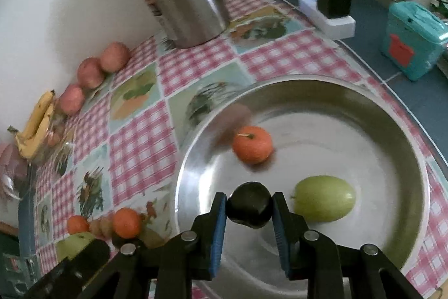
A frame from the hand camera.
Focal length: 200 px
- Which object has less sideways clearance from the picture's left border, the small green fruit at pixel x=322, y=198 or the small orange fruit at pixel x=252, y=145? Answer in JSON.
- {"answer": "the small orange fruit"}
- Looking from the camera, where would a wedge on the small orange fruit at pixel x=252, y=145 stop it from drifting sideways into the small green fruit at pixel x=322, y=198, left or right? Answer in JSON.
- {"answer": "right"}
